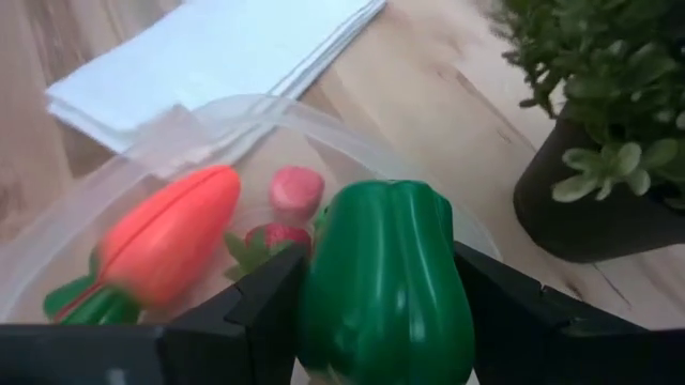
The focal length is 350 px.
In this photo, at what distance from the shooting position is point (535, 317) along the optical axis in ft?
0.21

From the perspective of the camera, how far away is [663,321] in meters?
0.18

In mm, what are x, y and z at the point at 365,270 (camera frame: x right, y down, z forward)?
(5, 16, 78)

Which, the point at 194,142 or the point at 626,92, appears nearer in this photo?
the point at 626,92

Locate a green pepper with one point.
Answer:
[386, 283]

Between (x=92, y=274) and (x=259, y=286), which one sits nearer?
(x=259, y=286)

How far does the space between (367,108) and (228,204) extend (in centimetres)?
12.0

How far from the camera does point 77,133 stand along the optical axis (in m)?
0.20

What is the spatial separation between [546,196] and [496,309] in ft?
0.41

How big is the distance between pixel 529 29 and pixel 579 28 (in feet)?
0.06

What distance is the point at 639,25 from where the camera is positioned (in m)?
0.09

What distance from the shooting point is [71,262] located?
16.8 cm

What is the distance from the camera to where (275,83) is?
22.5 centimetres

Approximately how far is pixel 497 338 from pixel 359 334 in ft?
0.10

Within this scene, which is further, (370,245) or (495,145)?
(495,145)

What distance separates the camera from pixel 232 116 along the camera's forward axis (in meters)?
0.20

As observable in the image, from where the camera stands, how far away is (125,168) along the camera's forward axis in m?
0.20

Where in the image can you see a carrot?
(166, 246)

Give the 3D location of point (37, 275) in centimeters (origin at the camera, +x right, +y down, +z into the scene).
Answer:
(-14.5, 3.8, 16.4)
